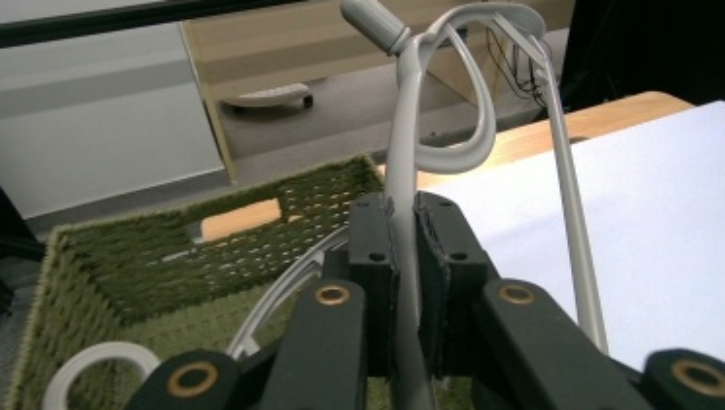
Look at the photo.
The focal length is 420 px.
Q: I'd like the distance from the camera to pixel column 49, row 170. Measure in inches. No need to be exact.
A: About 50 inches.
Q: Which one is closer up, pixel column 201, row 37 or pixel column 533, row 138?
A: Pixel column 533, row 138.
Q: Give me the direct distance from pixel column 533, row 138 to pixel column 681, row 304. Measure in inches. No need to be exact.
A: About 12 inches.
